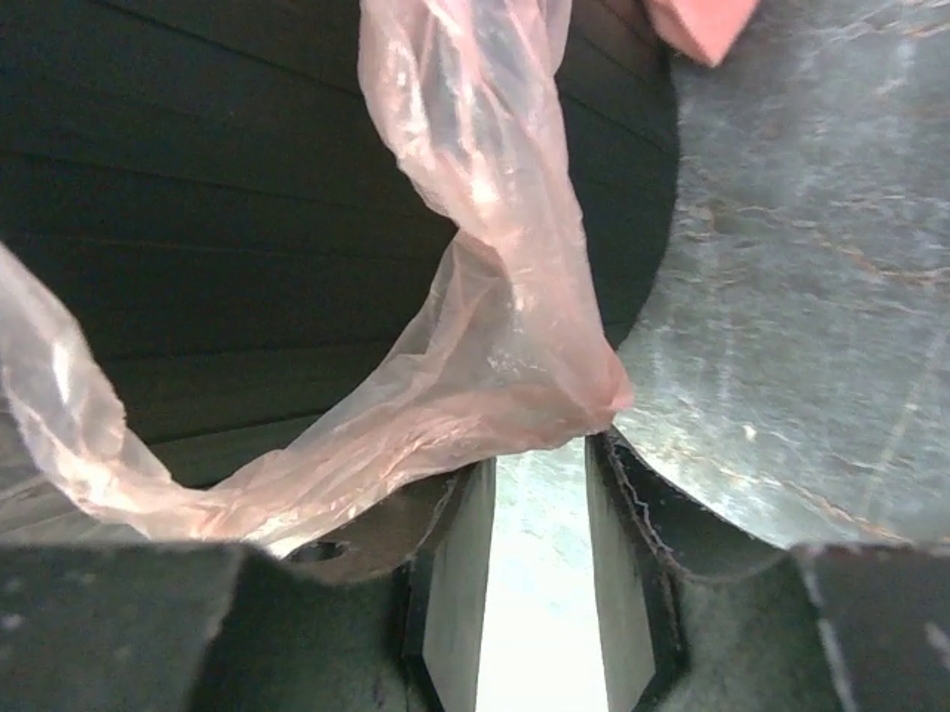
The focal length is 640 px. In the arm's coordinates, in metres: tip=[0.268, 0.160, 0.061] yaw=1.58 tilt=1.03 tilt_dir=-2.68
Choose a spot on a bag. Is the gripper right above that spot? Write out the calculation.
Bag: pixel (499, 381)
Where the gripper would land: (539, 430)
Offset right in the image: about 0.014 m (as if seen from straight overhead; perspective puts the point's pixel left of the landing spot)
Offset up in the image: about 0.013 m
Image right, in the arm's axes = (cos(yaw), sin(yaw)) = (cos(1.58), sin(1.58)) = (-0.009, 1.000)
Image up, in the arm's axes = (-sin(yaw), cos(yaw)) = (-1.000, -0.009)
Move = offset right * image right + offset up * image up = 0.014 * (-0.009, 1.000) + 0.013 * (-1.000, -0.009) = (-0.013, 0.014) m
Goal = tip + move = (0.268, 0.160) + (-0.013, 0.014) = (0.255, 0.174) m
Distance to move = sqrt((-0.013)^2 + 0.014^2) = 0.019 m
Lined up (within 0.02 m)? 0.019 < 0.02, so yes
